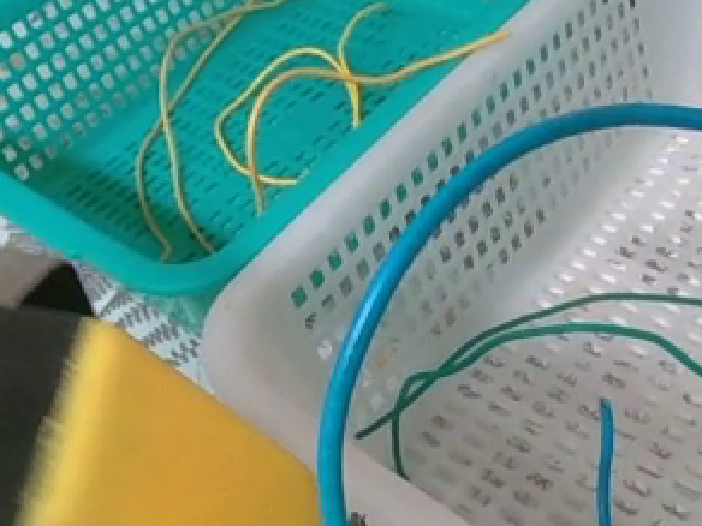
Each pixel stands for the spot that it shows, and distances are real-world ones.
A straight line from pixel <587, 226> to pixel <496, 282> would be 2.4 in long.
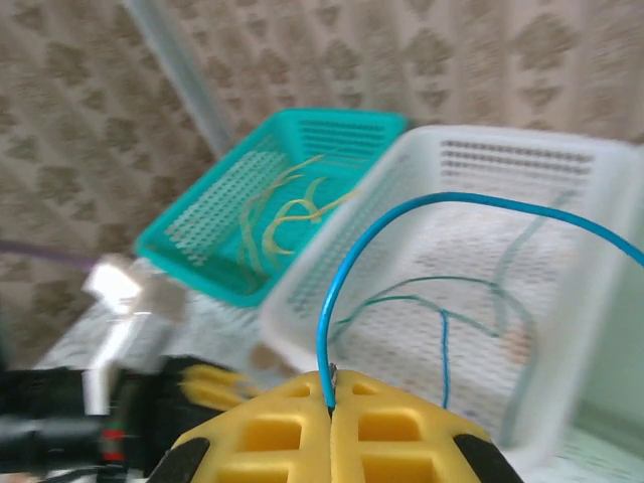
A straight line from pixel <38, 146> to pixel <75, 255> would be 7.5 in long.
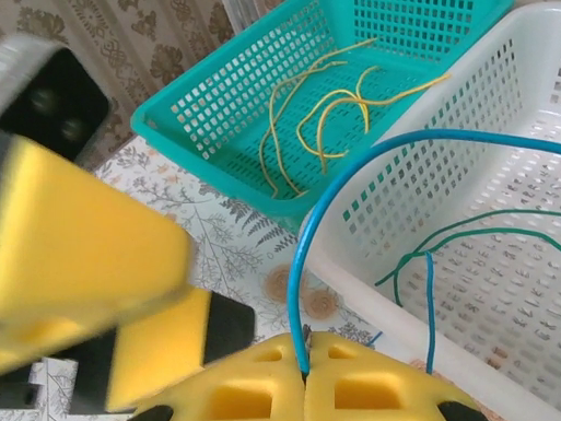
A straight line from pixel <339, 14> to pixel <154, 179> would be 13.1 in long.
